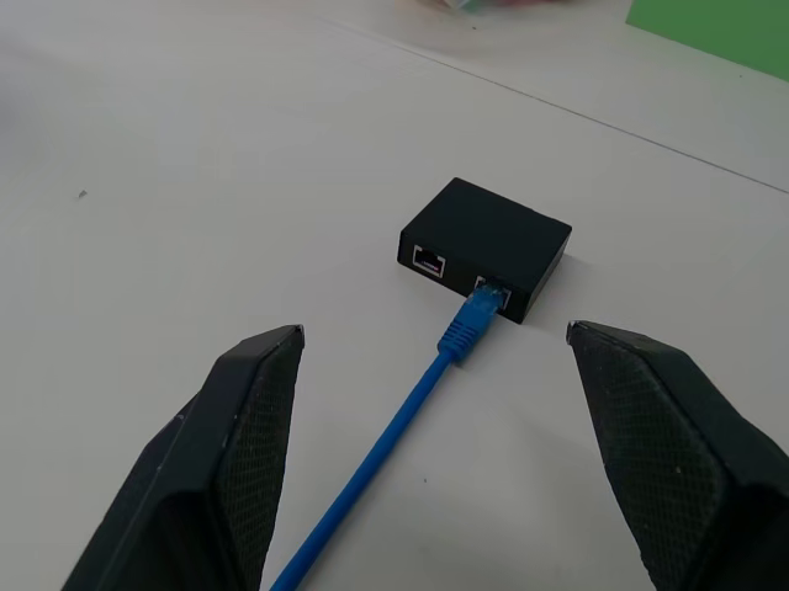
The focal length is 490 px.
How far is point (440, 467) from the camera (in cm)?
13.7
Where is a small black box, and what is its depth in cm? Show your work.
Location: (472, 237)
Endpoints: (421, 212), (547, 276)
Apparent span = √((547 - 421)² + (276 - 212)²) = 141 px
Real span ≈ 5.3 cm
Distance = focal length × real span / apparent span = 490 × 5.3 / 141 = 18.4 cm
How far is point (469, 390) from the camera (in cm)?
15.7
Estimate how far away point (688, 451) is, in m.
0.063
